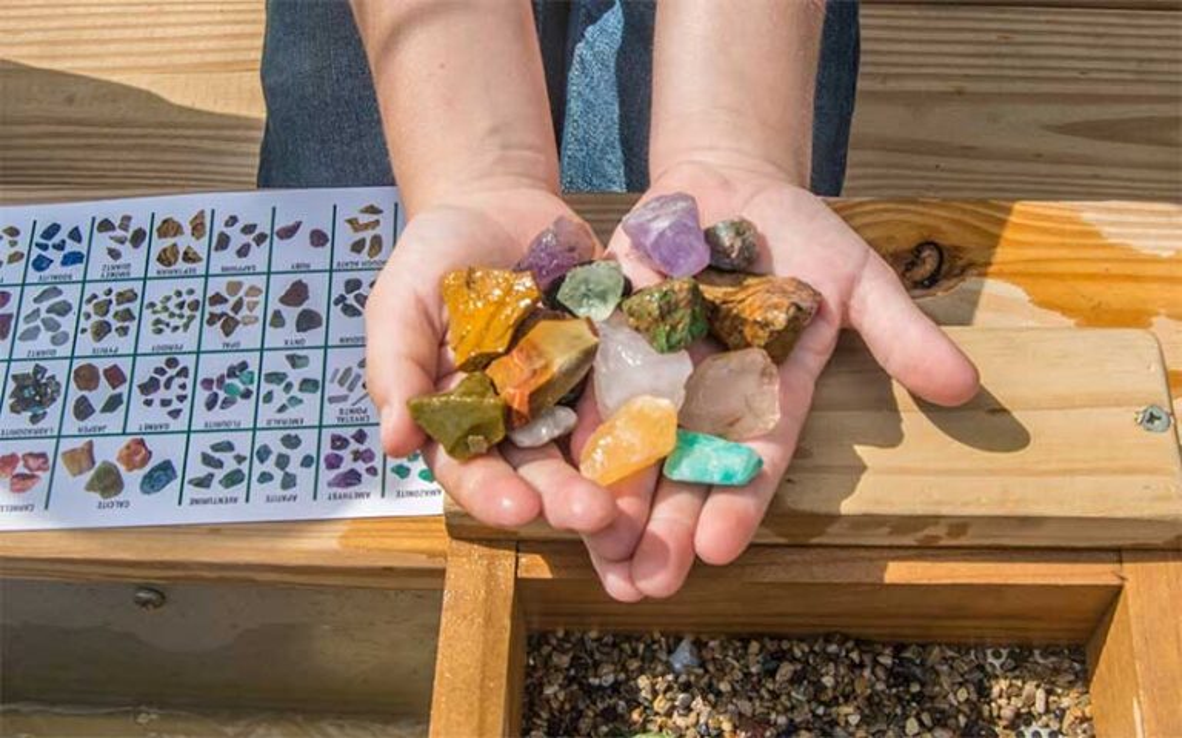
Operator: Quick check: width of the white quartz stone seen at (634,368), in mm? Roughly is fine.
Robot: 31 millimeters
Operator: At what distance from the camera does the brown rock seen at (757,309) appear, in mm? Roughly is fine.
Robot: 628 millimeters
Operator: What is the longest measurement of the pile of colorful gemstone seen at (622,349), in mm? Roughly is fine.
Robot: 132 millimeters
